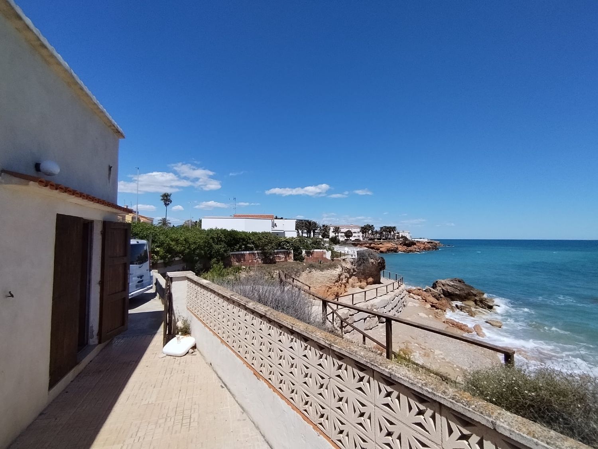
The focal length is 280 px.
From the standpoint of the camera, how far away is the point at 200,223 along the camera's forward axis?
44281 mm

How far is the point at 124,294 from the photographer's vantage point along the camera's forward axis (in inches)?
255

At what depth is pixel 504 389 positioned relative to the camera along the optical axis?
2689mm

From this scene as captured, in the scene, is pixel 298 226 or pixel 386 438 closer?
pixel 386 438

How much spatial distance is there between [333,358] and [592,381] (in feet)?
8.95

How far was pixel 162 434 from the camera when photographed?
3.38 meters

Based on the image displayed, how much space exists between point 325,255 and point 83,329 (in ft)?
77.2

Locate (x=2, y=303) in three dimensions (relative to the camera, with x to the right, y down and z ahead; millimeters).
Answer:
(-3073, 817, 2932)

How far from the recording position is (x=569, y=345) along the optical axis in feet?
49.1

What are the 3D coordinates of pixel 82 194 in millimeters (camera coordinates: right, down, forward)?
(-3216, -451, 4211)

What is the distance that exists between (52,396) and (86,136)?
167 inches

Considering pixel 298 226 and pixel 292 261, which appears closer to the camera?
pixel 292 261

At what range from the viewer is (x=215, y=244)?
64.4 ft

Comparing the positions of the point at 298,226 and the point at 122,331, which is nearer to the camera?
the point at 122,331

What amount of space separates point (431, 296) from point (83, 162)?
2591 cm

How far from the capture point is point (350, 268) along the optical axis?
26422mm

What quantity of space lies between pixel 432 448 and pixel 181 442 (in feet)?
9.84

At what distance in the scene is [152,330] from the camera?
23.5ft

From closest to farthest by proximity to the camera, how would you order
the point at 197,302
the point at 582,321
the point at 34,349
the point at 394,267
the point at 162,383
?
the point at 34,349 → the point at 162,383 → the point at 197,302 → the point at 582,321 → the point at 394,267

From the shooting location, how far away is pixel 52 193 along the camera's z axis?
3.62m

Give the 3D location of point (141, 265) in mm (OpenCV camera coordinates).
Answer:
(-5719, 1479, 10297)

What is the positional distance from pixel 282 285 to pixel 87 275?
4.62m

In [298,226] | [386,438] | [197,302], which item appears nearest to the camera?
[386,438]
